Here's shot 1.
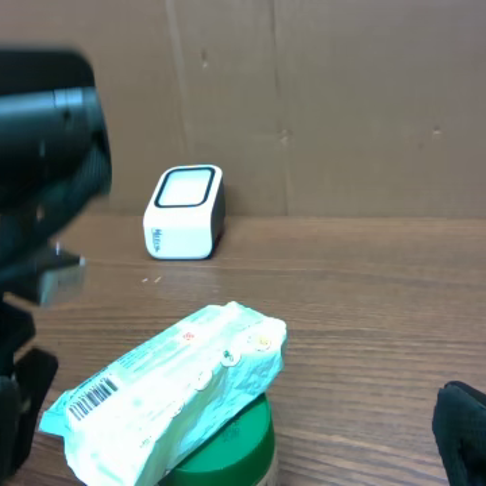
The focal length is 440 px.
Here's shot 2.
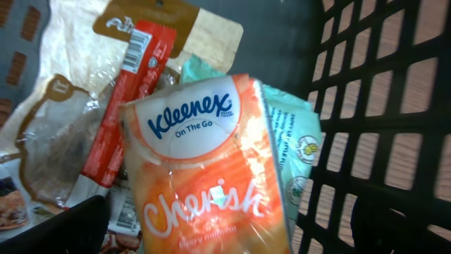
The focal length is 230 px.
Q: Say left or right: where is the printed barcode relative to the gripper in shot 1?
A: Left.
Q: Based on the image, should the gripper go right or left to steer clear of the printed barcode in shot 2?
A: Right.
